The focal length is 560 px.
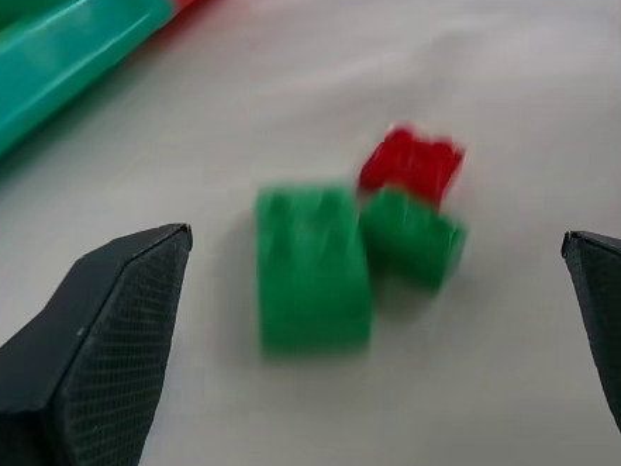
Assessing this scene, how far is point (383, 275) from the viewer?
0.575ft

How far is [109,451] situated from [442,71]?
0.233 meters

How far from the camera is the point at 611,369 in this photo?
0.084 m

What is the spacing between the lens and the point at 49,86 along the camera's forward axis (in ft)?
0.671

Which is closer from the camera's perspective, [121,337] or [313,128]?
[121,337]

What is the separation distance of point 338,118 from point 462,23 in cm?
11.0

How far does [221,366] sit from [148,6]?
167 millimetres

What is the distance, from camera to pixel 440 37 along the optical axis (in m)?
0.280

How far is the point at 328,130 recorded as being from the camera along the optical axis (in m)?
0.230

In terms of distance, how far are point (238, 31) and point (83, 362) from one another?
256 millimetres

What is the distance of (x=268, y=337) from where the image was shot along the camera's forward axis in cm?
15.7

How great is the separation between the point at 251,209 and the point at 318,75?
0.092m

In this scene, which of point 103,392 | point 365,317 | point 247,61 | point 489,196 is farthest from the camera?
point 247,61

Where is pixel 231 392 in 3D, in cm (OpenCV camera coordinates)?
(-2.1, 4.2, 15.0)

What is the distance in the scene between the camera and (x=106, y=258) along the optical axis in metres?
0.079

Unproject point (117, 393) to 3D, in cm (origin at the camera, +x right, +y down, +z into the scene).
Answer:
(-2.4, 2.0, 7.1)

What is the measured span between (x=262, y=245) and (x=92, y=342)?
4.00 inches

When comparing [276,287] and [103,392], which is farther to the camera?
[276,287]

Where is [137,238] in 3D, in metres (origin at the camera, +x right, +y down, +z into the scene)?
(-0.027, 0.001, 0.090)

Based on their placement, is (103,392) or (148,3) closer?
(103,392)

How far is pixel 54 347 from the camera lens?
0.210ft

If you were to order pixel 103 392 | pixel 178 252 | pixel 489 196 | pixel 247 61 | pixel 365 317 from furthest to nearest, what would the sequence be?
1. pixel 247 61
2. pixel 489 196
3. pixel 365 317
4. pixel 178 252
5. pixel 103 392

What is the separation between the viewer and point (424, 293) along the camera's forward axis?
169mm
